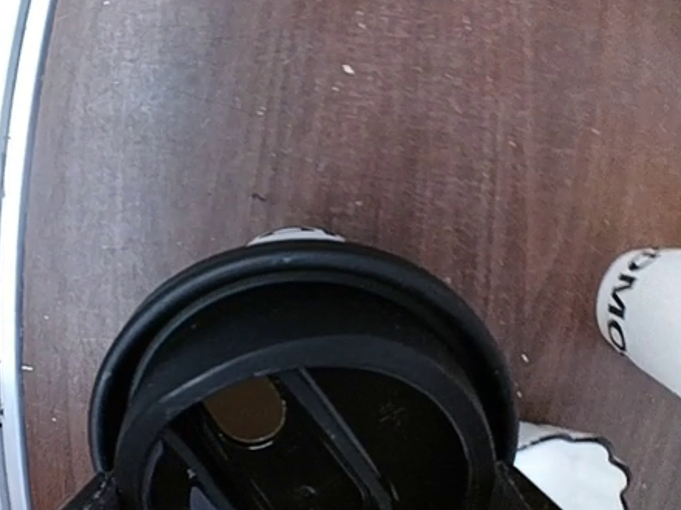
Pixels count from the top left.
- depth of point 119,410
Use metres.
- ~0.099 metres
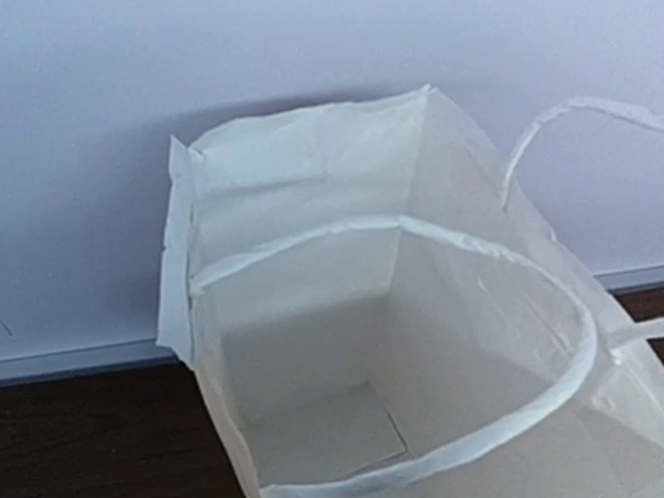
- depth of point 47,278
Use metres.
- ~0.385 metres
